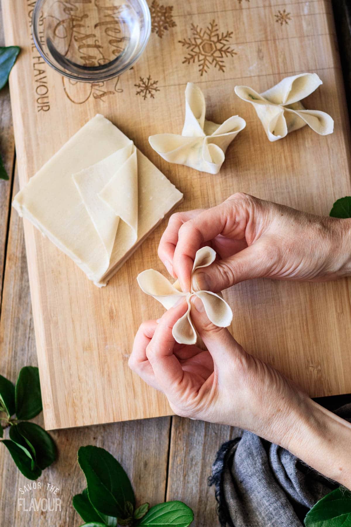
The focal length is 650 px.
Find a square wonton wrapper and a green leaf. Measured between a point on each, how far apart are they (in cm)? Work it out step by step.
Square wonton wrapper: at (98, 199), depth ≈ 48.4 cm
Green leaf: at (106, 482), depth ≈ 49.8 cm
Difference across the image ≈ 21.4 cm
Depth difference = 49.8 - 48.4 = 1.4 cm
Distance = √(difference across the image² + depth difference²) = √(21.4² + 1.4²) = 21.4 cm
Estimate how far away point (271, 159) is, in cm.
50.1
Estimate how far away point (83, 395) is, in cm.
49.4
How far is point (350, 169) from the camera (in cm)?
50.4
